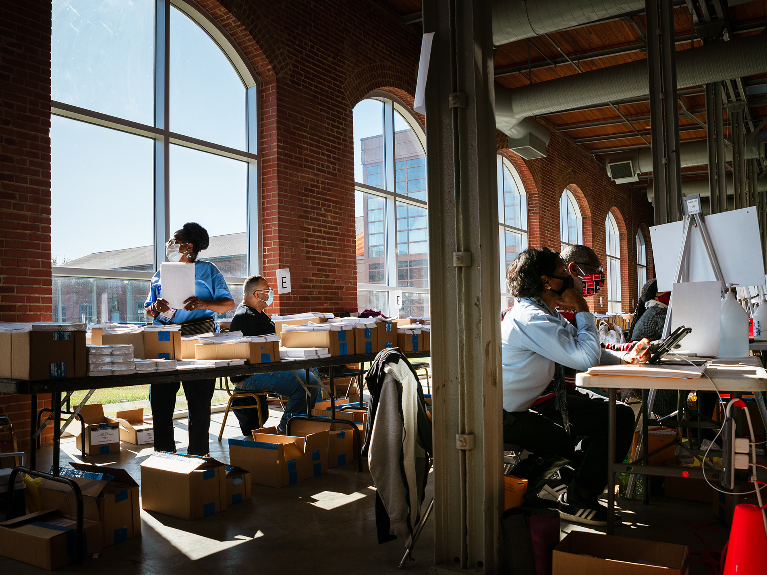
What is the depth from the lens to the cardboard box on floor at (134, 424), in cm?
481.6
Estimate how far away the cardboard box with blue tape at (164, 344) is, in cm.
319.3
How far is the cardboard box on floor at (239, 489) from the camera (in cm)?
313.3
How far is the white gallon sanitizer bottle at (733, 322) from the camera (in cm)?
283.8
